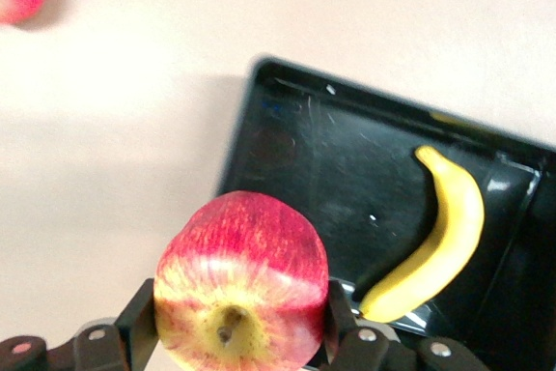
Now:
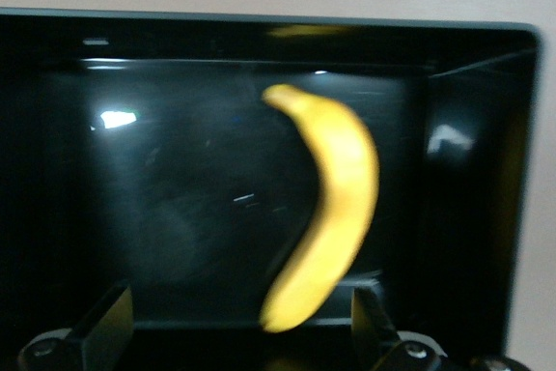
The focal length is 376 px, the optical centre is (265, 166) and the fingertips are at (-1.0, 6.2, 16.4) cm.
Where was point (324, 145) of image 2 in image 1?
[451, 201]
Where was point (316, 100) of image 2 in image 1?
[453, 167]
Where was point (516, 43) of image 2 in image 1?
out of view
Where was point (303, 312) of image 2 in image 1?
[395, 314]
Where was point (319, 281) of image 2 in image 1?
[415, 296]
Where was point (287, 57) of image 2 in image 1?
[441, 126]
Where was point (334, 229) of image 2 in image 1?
[437, 261]
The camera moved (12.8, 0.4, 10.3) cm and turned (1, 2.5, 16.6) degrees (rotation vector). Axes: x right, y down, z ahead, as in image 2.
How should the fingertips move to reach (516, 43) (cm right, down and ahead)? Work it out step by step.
In image 1: out of view, so can't triangulate
Depth by eye ≈ 21.8 cm
Right of the camera ≈ 14.8 cm
Down from the camera ≈ -7.2 cm
From the fingertips = (right, down, depth) - fingertips = (14.8, -7.2, 21.8) - (-1.0, 6.2, 16.4) = (15.8, -13.4, 5.4) cm
Is that point where the fingertips would close? no
